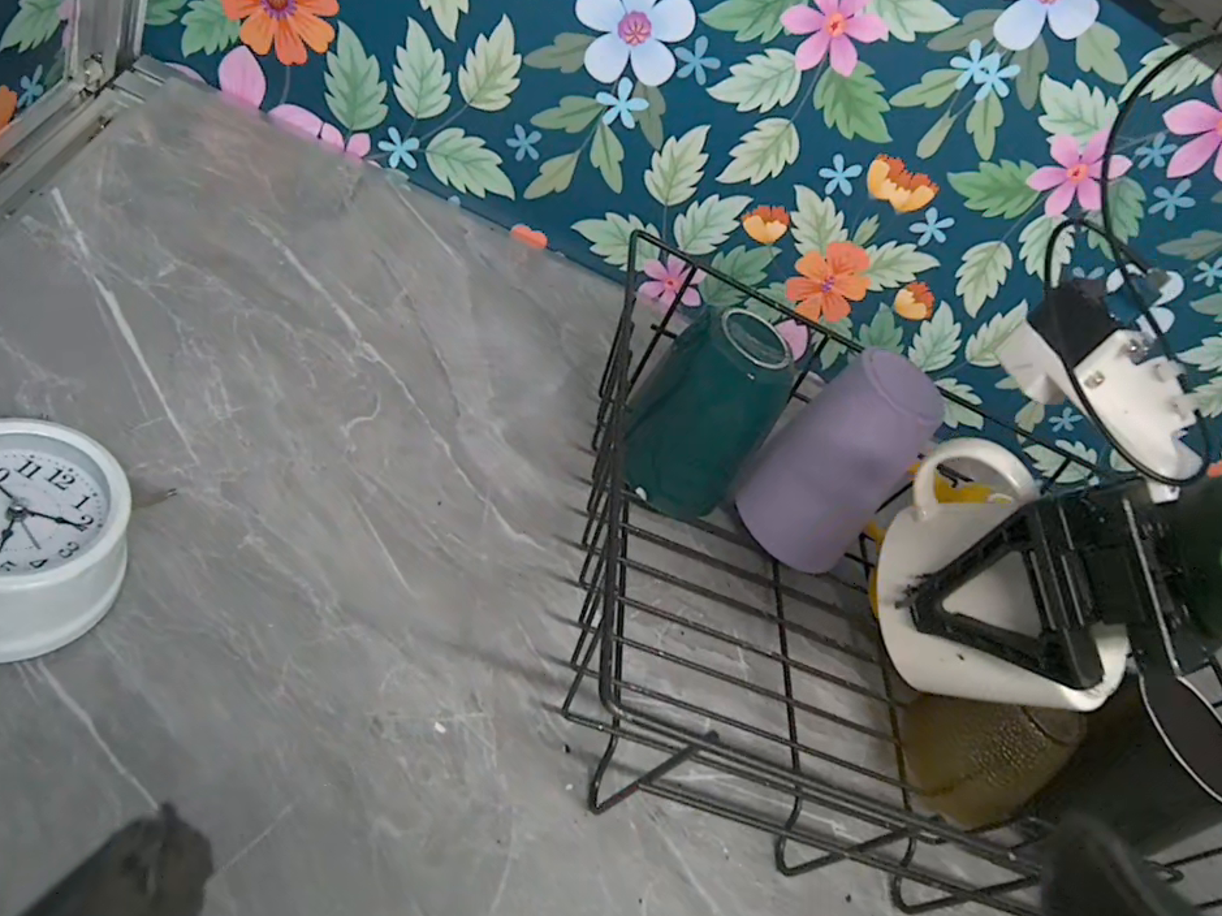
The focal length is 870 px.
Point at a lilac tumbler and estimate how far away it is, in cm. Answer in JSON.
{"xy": [845, 452], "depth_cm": 52.8}
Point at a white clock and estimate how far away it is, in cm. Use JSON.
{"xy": [4, 561], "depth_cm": 33.9}
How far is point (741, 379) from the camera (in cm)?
49.8
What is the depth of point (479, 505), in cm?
51.7
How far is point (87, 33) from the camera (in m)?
0.65
